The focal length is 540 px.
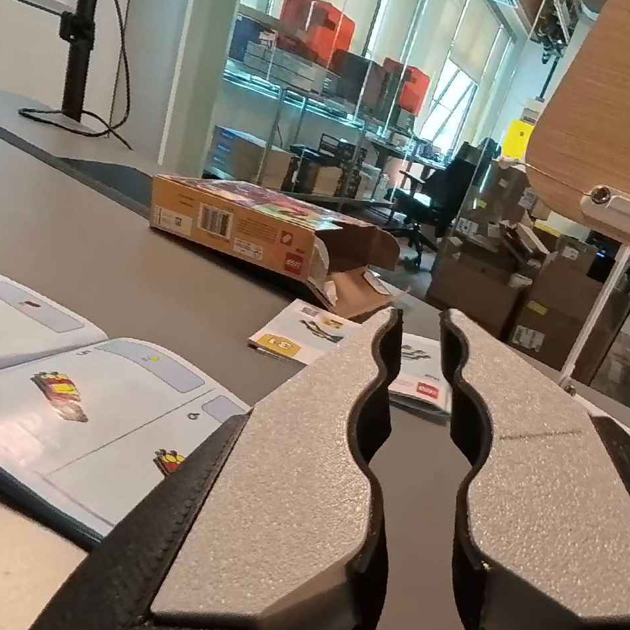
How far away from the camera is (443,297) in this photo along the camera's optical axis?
290.9 centimetres

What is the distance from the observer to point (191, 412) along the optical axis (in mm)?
262

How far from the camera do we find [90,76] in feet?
11.399

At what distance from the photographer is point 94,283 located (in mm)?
379

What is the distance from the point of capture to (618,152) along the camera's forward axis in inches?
13.34

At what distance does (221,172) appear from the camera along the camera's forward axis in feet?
13.412

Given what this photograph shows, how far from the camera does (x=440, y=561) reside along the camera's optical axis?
21.9cm

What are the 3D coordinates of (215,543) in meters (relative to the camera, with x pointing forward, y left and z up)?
(0.075, 0.013, -0.032)

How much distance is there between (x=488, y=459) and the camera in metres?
0.081

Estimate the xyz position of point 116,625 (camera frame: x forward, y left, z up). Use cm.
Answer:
(6.6, 2.3, -3.7)

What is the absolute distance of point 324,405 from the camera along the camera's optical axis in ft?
0.325

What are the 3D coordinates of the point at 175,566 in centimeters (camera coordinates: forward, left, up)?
(7.3, 1.7, -3.3)
